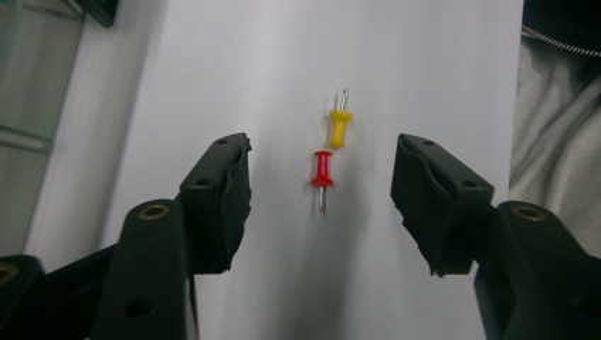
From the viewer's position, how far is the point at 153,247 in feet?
0.190

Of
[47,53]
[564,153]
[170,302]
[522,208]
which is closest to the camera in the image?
[170,302]

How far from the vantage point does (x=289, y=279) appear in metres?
0.115

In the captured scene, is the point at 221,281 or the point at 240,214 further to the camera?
the point at 221,281

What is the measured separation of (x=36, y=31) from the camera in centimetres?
10.9

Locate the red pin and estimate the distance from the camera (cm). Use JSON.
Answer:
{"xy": [322, 172], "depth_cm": 11.5}

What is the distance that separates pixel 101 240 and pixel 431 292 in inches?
4.96

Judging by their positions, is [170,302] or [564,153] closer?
[170,302]

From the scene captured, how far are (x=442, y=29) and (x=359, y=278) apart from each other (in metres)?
0.112

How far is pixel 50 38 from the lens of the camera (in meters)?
0.109

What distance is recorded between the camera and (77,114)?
11.0 centimetres

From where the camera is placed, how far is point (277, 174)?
0.118 metres

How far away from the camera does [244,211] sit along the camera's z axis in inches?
3.34

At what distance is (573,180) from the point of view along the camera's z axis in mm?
171

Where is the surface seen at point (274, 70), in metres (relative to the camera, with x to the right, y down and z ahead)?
(-0.010, -0.039, 0.121)

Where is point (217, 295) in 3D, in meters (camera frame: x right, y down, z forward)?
(-0.030, 0.045, 0.111)

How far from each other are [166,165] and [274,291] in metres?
0.061

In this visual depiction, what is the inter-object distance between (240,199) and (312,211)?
4.3 cm
